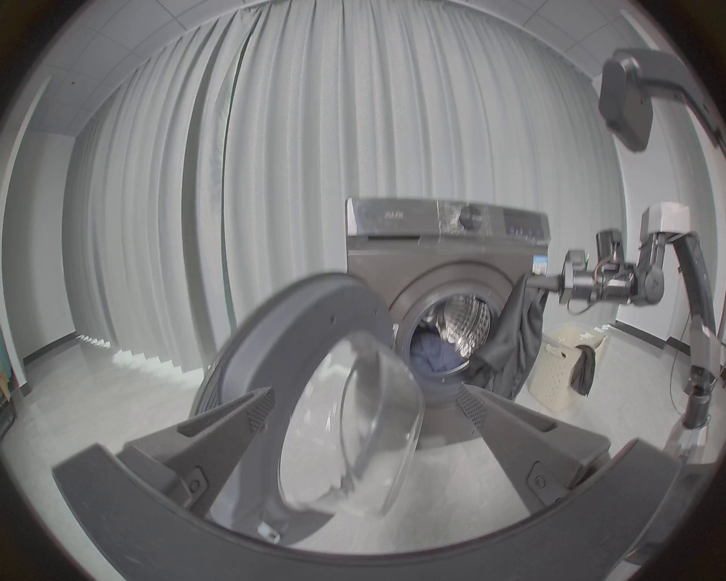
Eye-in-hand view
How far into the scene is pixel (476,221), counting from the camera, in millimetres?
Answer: Roughly 409 mm
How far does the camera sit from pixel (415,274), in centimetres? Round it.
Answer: Roughly 46 cm
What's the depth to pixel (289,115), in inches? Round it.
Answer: Roughly 31 in
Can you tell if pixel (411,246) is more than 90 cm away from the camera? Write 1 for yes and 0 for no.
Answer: 0
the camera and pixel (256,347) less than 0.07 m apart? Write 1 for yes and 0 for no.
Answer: 0
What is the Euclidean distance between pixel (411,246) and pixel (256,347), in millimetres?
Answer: Roughly 386 mm
